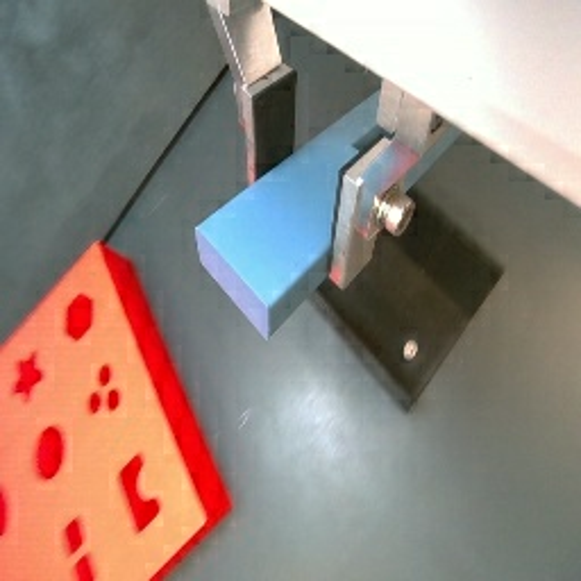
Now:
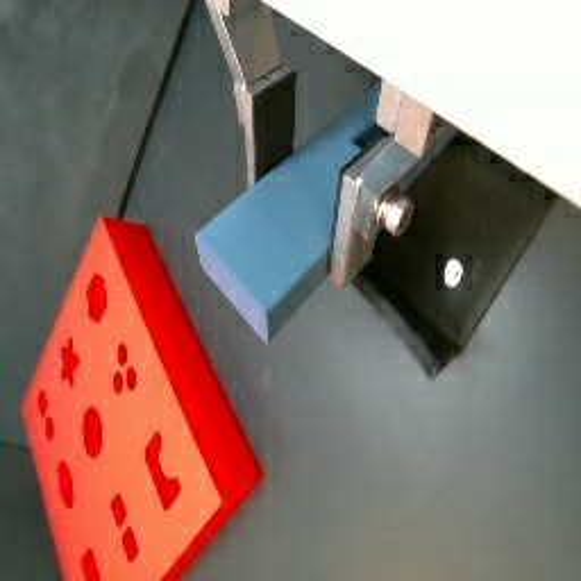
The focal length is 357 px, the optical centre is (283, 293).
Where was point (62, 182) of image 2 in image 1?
[51, 198]
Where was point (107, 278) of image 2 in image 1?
[97, 299]
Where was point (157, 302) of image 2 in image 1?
[145, 333]
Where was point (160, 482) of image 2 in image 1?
[135, 503]
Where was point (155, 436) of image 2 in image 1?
[136, 457]
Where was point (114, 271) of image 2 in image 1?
[106, 293]
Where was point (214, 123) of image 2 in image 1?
[217, 192]
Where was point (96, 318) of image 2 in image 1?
[75, 337]
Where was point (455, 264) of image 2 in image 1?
[411, 344]
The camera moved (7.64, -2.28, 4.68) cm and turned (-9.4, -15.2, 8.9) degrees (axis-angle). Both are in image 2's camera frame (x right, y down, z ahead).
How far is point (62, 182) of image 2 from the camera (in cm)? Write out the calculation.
Match in image 1: (51, 198)
Lens distortion: small, but non-square pixels can throw off triangulation
Estimated depth ≈ 37.3 cm
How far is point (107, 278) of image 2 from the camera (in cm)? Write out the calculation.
Match in image 1: (97, 299)
Lens distortion: small
With the camera's turn undone = (97, 299) rotated by (9.4, 15.2, -8.9) degrees = (203, 262)
Disparity in x = 203 - 107 = 96 px
Pixels from centre = 203 - 283 = -80 px
Depth = (focal length × move right - pixels from centre × move ahead) / disparity = (357 × 7.64 - (-80) × 4.68) / 96 = (2727.48 - (-374.4)) / 96 = 3101.88 / 96 = 32.3 cm
